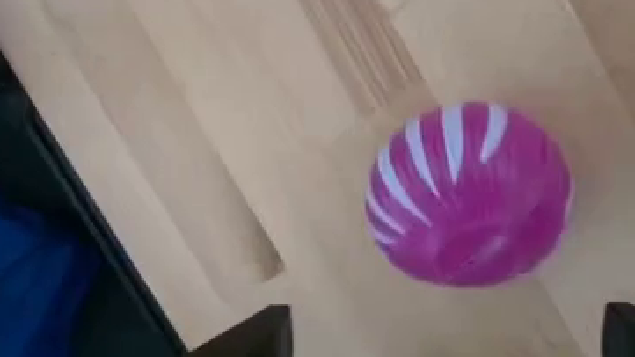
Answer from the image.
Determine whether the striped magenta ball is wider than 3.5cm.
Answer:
Yes
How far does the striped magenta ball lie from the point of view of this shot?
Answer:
About 13.2cm
